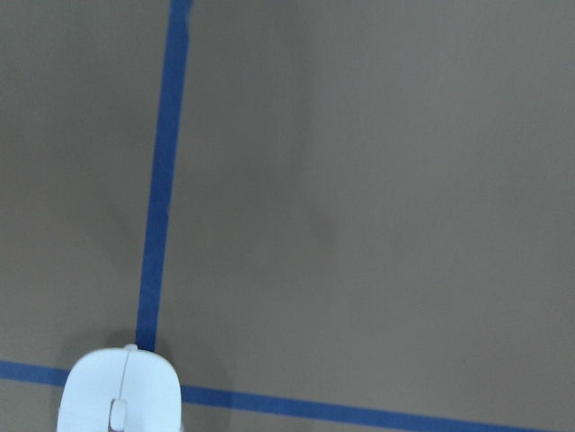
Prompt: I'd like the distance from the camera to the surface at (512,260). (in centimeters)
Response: 20.7 cm

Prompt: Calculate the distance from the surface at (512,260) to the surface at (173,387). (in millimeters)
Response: 176 mm

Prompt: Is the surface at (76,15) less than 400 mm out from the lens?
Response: yep

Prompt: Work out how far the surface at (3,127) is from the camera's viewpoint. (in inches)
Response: 7.6 in

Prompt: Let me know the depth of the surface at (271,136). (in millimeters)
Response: 195 mm

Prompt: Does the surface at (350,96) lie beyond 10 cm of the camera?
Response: yep

